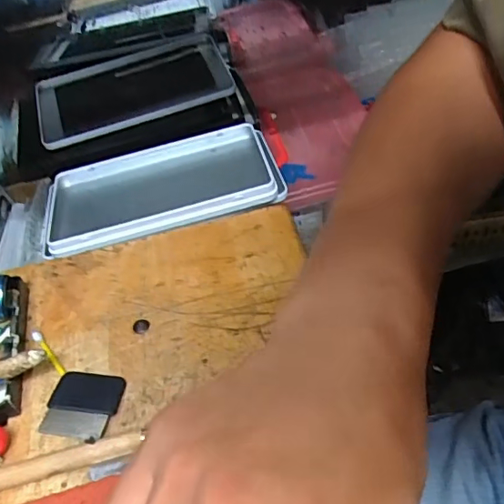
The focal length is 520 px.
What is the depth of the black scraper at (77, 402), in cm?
29.4
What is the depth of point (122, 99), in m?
0.474
